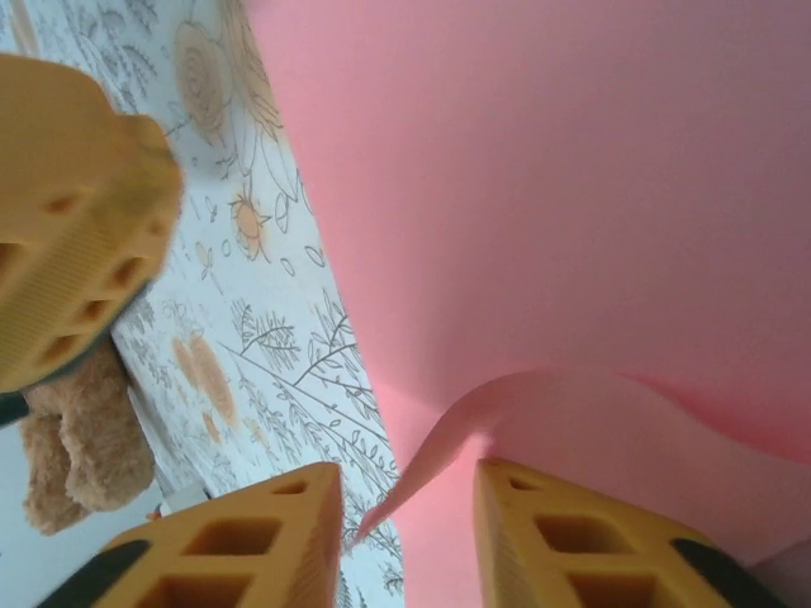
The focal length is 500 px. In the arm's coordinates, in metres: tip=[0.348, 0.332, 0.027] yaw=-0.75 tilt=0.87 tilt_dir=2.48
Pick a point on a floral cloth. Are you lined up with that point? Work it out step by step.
Floral cloth: at (237, 345)
Going straight down, the gripper lands at: (434, 467)
Gap right in the picture ≈ -0.107 m
Gap up in the picture ≈ -0.029 m (measured parallel to the ground, though from here the point appears above the landing spot)
Picture right, in the arm's axes = (cos(yaw), sin(yaw)) = (cos(-0.75), sin(-0.75)) = (0.732, -0.682)
Picture up, in the arm's axes = (-sin(yaw), cos(yaw)) = (0.682, 0.732)
Move = gap right · picture right + gap up · picture up = -0.107 · (0.732, -0.682) + (-0.029) · (0.682, 0.732) = (-0.098, 0.052) m
Target = tip + move = (0.348, 0.332) + (-0.098, 0.052) = (0.250, 0.384) m
Length of the move = √((-0.098)² + 0.052²) = 0.111 m
Lined up (within 0.02 m)? 0.111 ≥ 0.02, so no
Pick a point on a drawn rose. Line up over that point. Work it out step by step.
Drawn rose: at (200, 85)
Going straight down, the gripper lands at: (434, 467)
Gap right in the picture ≈ -0.093 m
Gap up in the picture ≈ 0.061 m
Picture right, in the arm's axes = (cos(yaw), sin(yaw)) = (cos(-0.75), sin(-0.75)) = (0.732, -0.682)
Picture up, in the arm's axes = (-sin(yaw), cos(yaw)) = (0.682, 0.732)
Move = gap right · picture right + gap up · picture up = -0.093 · (0.732, -0.682) + 0.061 · (0.682, 0.732) = (-0.026, 0.108) m
Target = tip + move = (0.348, 0.332) + (-0.026, 0.108) = (0.322, 0.440) m
Length of the move = √((-0.026)² + 0.108²) = 0.111 m
Lined up to begin with (within 0.02 m)? 0.111 ≥ 0.02, so no
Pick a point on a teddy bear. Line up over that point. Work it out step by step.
Teddy bear: at (85, 446)
Going straight down, the gripper lands at: (434, 467)
Gap right in the picture ≈ -0.356 m
Gap up in the picture ≈ -0.235 m (measured parallel to the ground, though from here the point appears above the landing spot)
Picture right, in the arm's axes = (cos(yaw), sin(yaw)) = (cos(-0.75), sin(-0.75)) = (0.732, -0.682)
Picture up, in the arm's axes = (-sin(yaw), cos(yaw)) = (0.682, 0.732)
Move = gap right · picture right + gap up · picture up = -0.356 · (0.732, -0.682) + (-0.235) · (0.682, 0.732) = (-0.421, 0.071) m
Target = tip + move = (0.348, 0.332) + (-0.421, 0.071) = (-0.073, 0.403) m
Length of the move = √((-0.421)² + 0.071²) = 0.427 m
Lined up to begin with (within 0.02 m)? 0.427 ≥ 0.02, so no
